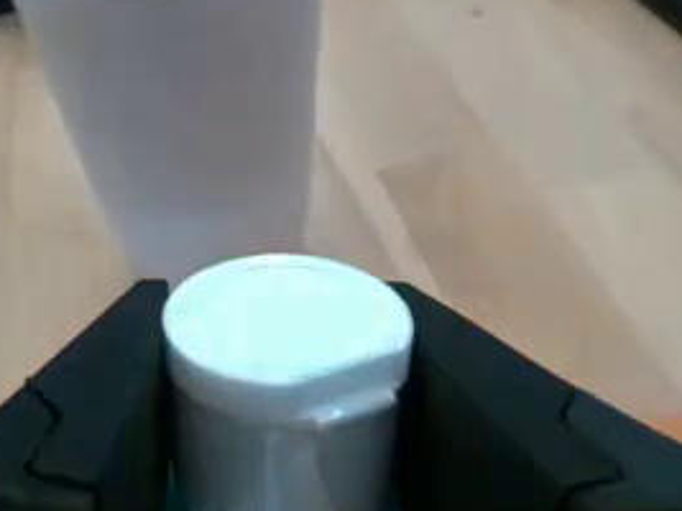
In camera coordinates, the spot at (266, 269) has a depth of 9.7 centimeters.
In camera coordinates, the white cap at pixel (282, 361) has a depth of 8.2 centimeters.
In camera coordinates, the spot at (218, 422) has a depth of 8.2 centimeters.
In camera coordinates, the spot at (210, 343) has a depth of 8.4 centimeters.
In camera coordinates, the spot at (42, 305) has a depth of 27.0 centimeters.
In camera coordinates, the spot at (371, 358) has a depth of 8.5 centimeters.
